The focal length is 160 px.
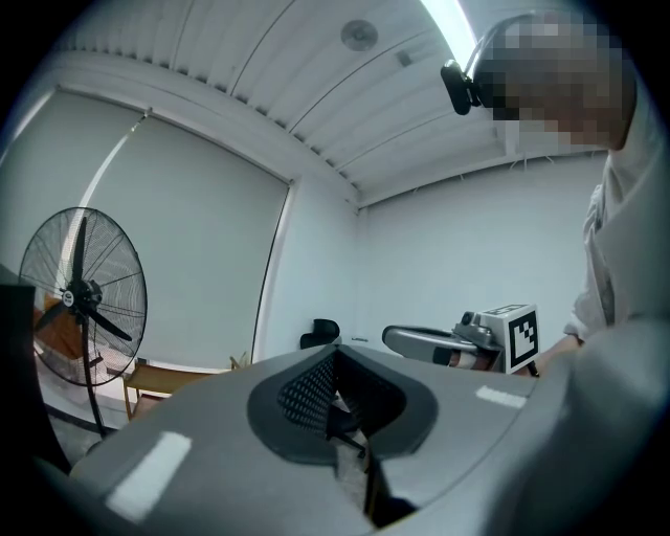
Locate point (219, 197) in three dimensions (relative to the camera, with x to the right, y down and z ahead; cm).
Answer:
(-98.2, -57.3, 110.7)

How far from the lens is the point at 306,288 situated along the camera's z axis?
1.413m

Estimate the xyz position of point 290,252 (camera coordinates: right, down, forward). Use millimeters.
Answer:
(-389, -104, 1348)

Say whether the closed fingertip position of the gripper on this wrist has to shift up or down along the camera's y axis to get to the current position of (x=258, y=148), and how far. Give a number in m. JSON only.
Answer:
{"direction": "up", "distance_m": 1.162}

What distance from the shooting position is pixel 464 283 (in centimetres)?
116.4

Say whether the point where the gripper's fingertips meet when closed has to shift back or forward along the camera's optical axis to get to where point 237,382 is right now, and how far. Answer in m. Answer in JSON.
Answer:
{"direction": "back", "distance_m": 0.050}

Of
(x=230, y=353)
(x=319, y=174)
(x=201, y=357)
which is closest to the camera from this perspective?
(x=201, y=357)

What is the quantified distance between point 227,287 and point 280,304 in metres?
0.447

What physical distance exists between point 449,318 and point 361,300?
0.956m

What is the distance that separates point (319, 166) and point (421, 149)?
1.101 m

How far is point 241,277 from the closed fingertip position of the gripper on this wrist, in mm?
1351

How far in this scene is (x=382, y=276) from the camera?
5.711 feet

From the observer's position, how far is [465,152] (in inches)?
45.45

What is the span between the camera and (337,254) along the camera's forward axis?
1.743 meters

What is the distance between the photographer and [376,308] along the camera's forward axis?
1.689 metres

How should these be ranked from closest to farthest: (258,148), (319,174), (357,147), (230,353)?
(230,353) < (258,148) < (357,147) < (319,174)

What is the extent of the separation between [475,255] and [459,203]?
581 millimetres

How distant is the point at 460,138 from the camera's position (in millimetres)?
1043

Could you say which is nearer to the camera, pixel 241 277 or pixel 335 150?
pixel 241 277

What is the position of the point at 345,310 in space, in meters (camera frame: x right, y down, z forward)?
(0.122, 0.512, 1.722)

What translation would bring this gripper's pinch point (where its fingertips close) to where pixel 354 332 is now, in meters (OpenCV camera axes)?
(0.220, 0.749, 1.666)

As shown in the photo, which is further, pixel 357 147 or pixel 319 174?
pixel 319 174

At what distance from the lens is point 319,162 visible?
5.191ft

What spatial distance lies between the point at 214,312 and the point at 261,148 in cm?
150.9

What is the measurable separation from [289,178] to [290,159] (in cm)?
21.3

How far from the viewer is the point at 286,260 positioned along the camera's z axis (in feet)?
4.295
